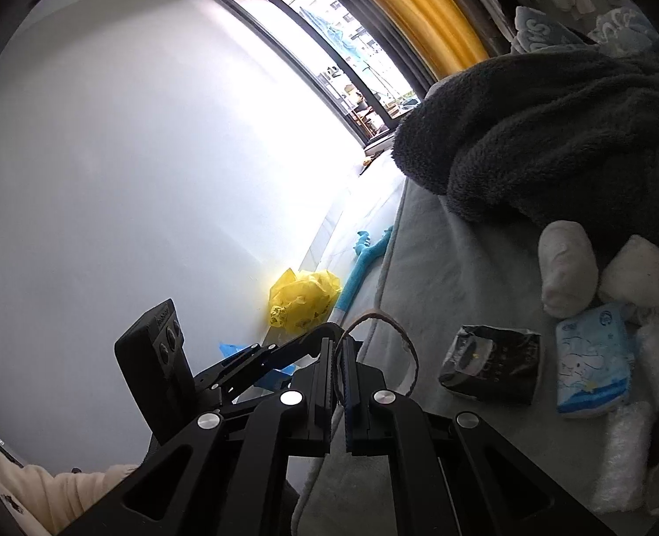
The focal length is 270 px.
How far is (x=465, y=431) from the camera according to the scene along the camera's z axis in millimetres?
59

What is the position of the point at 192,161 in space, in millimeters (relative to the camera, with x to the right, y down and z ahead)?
(-649, -504, 1082)

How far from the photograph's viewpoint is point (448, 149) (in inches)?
9.26

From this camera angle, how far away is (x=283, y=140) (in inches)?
60.93

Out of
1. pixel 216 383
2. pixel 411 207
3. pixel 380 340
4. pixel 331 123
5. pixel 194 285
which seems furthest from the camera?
pixel 331 123

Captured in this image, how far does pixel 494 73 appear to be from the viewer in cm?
16.9

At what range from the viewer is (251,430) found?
64 mm

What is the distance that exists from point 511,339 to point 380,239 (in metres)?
1.12

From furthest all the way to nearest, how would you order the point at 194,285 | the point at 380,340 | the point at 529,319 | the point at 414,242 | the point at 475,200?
the point at 194,285, the point at 414,242, the point at 380,340, the point at 475,200, the point at 529,319

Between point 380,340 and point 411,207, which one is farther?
point 411,207

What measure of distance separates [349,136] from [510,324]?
2265mm

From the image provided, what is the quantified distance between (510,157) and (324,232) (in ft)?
4.84

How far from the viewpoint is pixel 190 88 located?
1098 mm

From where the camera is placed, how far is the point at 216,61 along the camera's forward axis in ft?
4.08

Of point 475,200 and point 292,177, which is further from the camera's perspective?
point 292,177

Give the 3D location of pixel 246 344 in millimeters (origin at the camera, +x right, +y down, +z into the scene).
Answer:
(-366, 335, 1112)

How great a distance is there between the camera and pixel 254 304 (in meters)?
1.18

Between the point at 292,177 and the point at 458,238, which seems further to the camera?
the point at 292,177

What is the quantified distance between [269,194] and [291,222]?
0.637ft

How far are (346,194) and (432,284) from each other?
170.1cm

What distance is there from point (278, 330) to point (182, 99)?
1.31 m

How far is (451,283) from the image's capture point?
23.9cm

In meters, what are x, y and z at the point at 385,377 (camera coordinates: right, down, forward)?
(0.049, 0.095, 0.218)
